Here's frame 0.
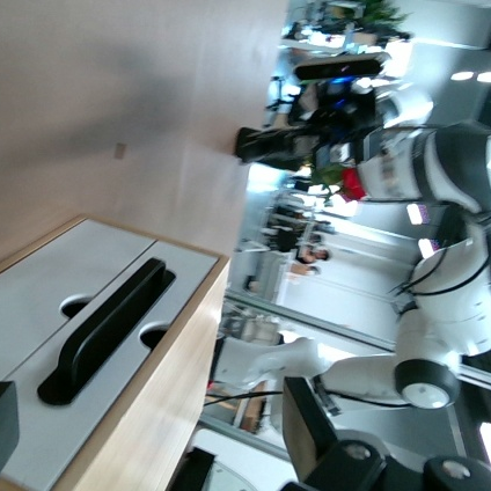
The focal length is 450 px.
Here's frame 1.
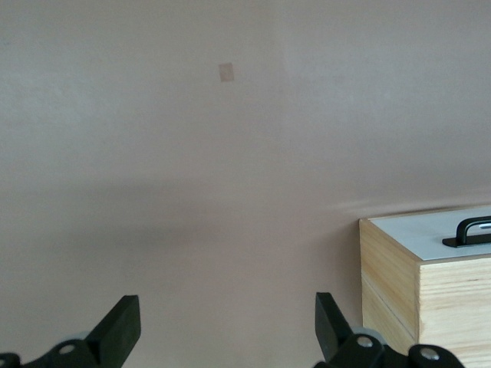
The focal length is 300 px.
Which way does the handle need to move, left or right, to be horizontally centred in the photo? left
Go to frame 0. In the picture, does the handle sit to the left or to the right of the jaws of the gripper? left
